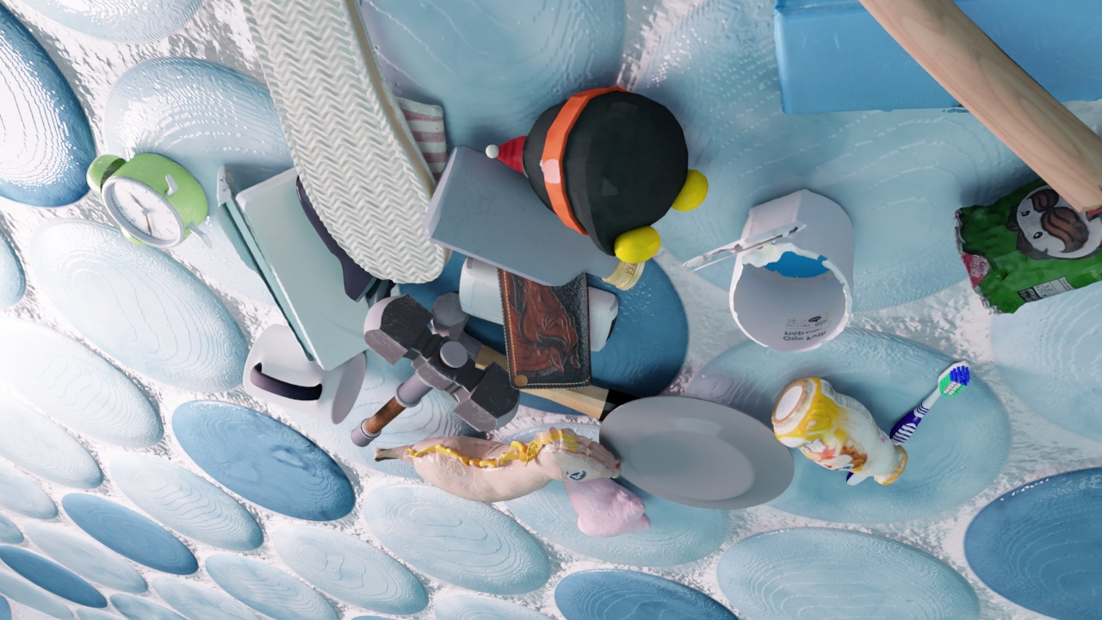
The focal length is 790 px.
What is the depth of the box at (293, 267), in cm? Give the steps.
Endpoints: (222, 166), (334, 368)
Physical size ~ 21.2 cm
Apparent size = sqrt((334 - 222)**2 + (368 - 166)**2) = 231 px
Depth = focal length * physical size / apparent size = 790 * 21.2 / 231 = 72.5 cm
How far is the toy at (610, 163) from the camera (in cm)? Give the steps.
Endpoints: (514, 138), (649, 258)
Physical size ~ 12.0 cm
Apparent size = sqrt((649 - 514)**2 + (258 - 138)**2) = 181 px
Depth = focal length * physical size / apparent size = 790 * 12.0 / 181 = 52.4 cm
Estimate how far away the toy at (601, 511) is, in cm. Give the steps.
Endpoints: (564, 481), (649, 526)
Physical size ~ 10.4 cm
Apparent size = sqrt((649 - 564)**2 + (526 - 481)**2) = 96 px
Depth = focal length * physical size / apparent size = 790 * 10.4 / 96 = 85.6 cm
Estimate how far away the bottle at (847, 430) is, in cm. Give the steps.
Endpoints: (778, 398), (903, 470)
Physical size ~ 11.9 cm
Apparent size = sqrt((903 - 778)**2 + (470 - 398)**2) = 144 px
Depth = focal length * physical size / apparent size = 790 * 11.9 / 144 = 65.3 cm
